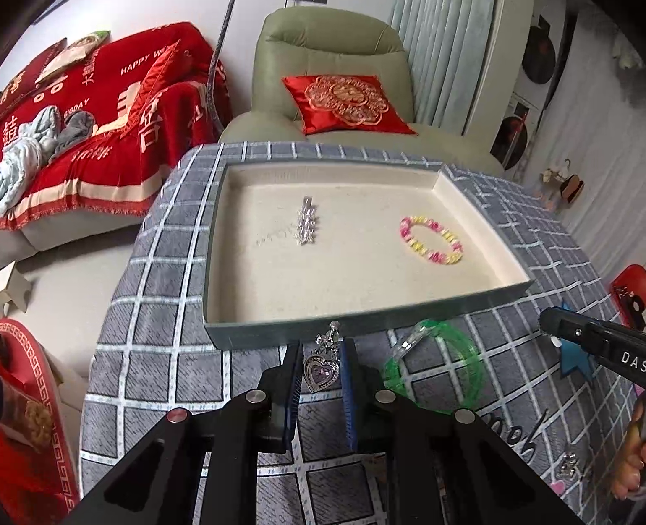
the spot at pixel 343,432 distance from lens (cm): 13.0
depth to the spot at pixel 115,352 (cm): 13.6
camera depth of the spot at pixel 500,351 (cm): 17.8
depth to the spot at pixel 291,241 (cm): 23.2
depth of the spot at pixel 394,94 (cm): 104.3
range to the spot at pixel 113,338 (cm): 14.2
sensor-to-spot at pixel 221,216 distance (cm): 21.6
